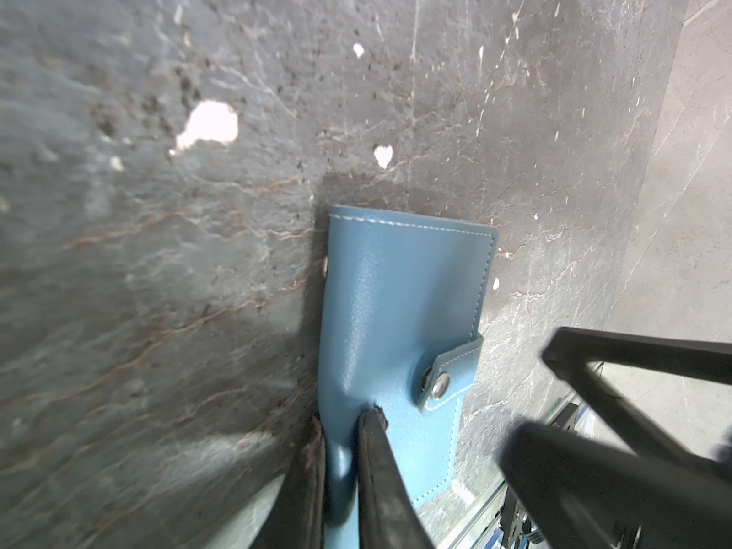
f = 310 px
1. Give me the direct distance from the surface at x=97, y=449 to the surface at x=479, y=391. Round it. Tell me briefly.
Estimated: 7 in.
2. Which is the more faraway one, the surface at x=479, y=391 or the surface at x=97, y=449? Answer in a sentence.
The more distant is the surface at x=479, y=391.
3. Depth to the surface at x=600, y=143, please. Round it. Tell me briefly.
Roughly 11 in from the viewpoint.
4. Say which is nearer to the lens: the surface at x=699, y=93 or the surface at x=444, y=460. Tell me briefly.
Going with the surface at x=444, y=460.
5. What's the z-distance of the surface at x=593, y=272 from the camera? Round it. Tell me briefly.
Roughly 14 in.
